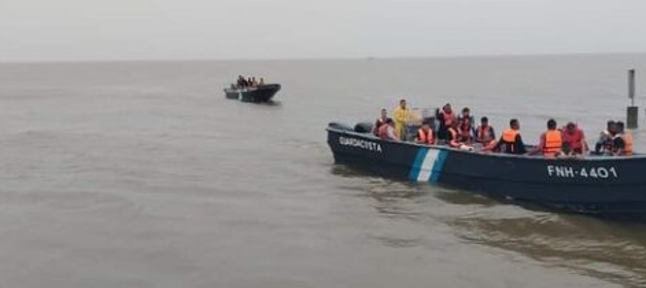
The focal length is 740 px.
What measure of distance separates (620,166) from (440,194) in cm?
407

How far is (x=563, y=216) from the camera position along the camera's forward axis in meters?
12.9

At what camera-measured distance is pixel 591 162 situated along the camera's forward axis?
12.1 metres

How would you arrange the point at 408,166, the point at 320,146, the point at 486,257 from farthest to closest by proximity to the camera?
the point at 320,146 > the point at 408,166 > the point at 486,257

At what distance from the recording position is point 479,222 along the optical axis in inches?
511

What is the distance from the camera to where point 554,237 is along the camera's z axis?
39.2ft

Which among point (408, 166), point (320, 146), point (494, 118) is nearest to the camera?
point (408, 166)

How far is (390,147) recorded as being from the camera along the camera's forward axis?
53.1 feet

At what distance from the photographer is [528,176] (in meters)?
13.1

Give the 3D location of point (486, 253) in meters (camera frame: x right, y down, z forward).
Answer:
(2.55, 1.71, 11.34)

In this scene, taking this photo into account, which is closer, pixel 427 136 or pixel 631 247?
pixel 631 247

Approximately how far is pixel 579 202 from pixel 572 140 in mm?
1182

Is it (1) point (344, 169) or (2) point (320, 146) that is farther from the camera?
(2) point (320, 146)

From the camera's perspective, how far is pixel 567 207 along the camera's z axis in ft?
42.4

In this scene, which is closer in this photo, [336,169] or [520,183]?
[520,183]

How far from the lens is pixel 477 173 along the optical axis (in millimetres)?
14107

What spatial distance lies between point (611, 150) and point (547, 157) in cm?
121

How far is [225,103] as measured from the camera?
50944 millimetres

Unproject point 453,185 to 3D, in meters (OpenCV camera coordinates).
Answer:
(2.66, 0.86, 14.90)

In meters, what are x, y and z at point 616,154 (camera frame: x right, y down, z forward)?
(5.20, 0.18, 12.71)

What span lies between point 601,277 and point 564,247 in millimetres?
1469

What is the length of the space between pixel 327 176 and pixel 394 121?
7.92 feet

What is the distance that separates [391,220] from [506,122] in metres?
21.6
